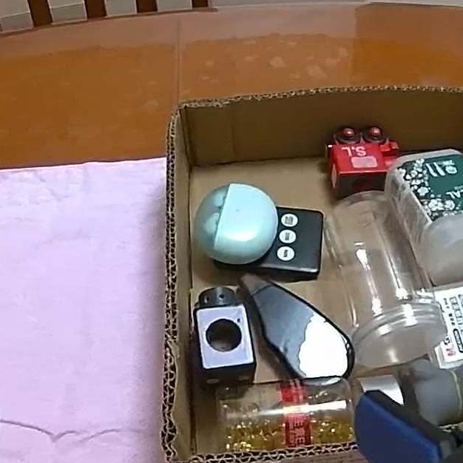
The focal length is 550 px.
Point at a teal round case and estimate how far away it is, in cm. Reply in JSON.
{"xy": [234, 228], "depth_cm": 32.9}
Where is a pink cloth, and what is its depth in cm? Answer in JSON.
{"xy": [27, 278], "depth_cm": 38.2}
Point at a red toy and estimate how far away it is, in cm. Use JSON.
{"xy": [359, 155], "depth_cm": 36.2}
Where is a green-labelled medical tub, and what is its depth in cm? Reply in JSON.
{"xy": [452, 210], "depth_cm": 30.0}
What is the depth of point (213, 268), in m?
0.351
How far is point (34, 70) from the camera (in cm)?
54.1
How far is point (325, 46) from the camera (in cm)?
51.7
